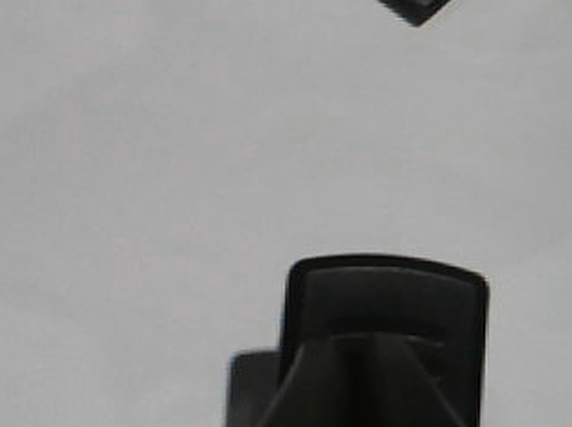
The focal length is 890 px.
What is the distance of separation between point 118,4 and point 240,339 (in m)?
0.096

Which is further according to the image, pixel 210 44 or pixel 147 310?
pixel 210 44

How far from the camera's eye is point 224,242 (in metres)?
0.223

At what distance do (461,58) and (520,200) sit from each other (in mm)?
41

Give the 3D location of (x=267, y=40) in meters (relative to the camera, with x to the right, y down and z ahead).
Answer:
(-0.005, -0.047, 0.243)

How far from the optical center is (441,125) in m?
0.225

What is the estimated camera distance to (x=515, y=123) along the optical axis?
23.6 cm

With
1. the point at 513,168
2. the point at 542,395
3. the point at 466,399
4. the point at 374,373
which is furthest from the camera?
the point at 513,168

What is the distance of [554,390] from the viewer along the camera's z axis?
0.212 m

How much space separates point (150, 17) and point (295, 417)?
0.169 metres

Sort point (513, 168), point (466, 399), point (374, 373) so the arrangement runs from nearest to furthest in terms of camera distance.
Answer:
1. point (374, 373)
2. point (466, 399)
3. point (513, 168)

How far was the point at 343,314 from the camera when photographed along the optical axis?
134 mm

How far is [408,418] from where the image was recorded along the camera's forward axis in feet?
0.307

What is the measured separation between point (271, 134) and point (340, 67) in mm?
26

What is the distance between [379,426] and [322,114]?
0.150 m

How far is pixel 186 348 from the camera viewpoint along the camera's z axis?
215 millimetres

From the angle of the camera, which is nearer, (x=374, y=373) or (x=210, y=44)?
(x=374, y=373)

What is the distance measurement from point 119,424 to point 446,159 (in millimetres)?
104

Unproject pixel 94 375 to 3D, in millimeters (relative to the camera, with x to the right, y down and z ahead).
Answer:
(-44, 37, 211)

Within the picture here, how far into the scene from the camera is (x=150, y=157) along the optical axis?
0.226m

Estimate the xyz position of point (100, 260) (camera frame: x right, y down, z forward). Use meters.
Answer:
(-0.045, 0.011, 0.220)

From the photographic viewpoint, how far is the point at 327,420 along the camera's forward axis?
0.095 metres
